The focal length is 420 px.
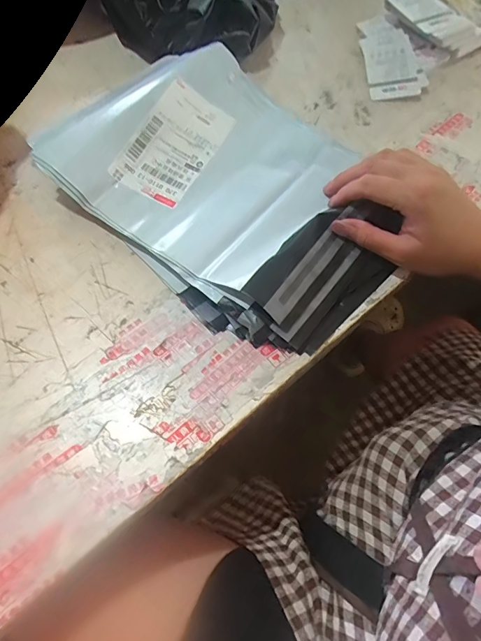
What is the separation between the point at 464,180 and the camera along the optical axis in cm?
41.8

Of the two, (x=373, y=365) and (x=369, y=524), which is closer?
(x=369, y=524)

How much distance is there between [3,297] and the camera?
36.3 centimetres

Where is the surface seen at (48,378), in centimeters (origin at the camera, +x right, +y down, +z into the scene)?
(-15.0, 4.5, 32.7)

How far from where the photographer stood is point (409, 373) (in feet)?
2.024

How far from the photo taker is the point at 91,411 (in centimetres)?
31.5

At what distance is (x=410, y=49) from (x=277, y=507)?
55.8cm

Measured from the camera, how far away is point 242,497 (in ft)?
1.689

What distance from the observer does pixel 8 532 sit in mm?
279

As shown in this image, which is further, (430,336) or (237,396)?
(430,336)

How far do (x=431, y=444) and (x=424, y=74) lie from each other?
1.354 ft

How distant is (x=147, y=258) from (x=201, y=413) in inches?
6.05

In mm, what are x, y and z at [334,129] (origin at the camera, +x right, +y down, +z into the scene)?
(103, -210, 459)

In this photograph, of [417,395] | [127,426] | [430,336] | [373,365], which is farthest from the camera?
[373,365]

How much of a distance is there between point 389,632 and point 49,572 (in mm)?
209

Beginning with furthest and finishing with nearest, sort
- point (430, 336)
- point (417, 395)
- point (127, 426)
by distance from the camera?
point (430, 336)
point (417, 395)
point (127, 426)

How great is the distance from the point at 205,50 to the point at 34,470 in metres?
0.448

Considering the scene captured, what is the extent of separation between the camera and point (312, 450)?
100.4 centimetres

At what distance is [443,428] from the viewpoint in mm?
365

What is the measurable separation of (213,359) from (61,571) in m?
0.174

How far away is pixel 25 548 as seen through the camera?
0.275 meters

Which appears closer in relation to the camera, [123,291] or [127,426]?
[127,426]

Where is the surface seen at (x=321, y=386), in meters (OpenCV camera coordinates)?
(0.203, 0.165, 1.043)
